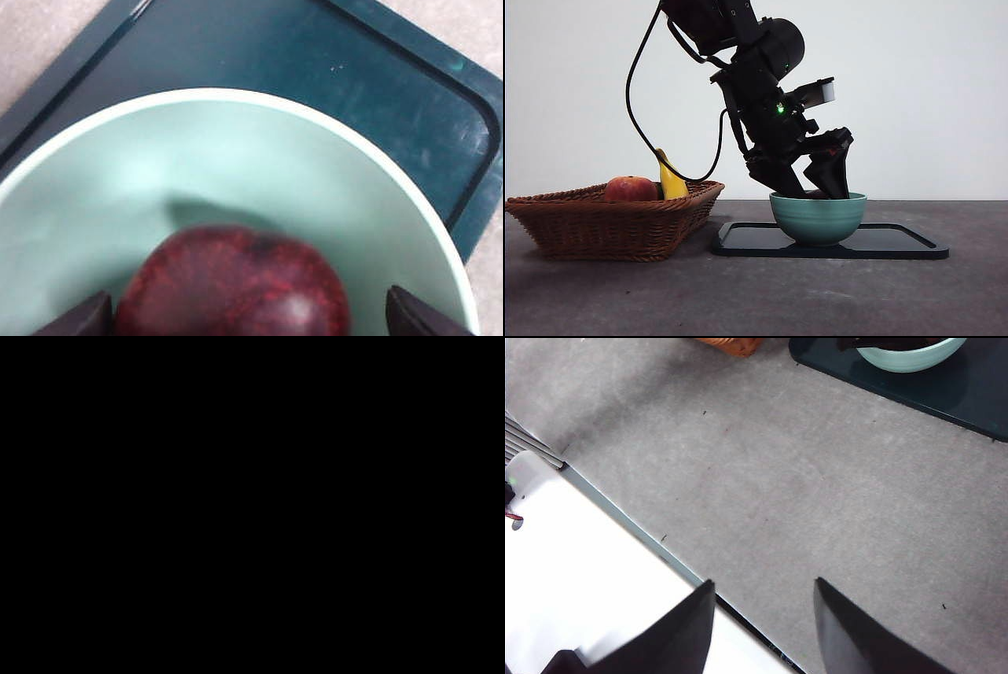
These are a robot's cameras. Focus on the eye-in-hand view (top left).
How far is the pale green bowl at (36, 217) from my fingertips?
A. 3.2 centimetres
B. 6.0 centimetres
B
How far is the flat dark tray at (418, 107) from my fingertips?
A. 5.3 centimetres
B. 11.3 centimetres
B
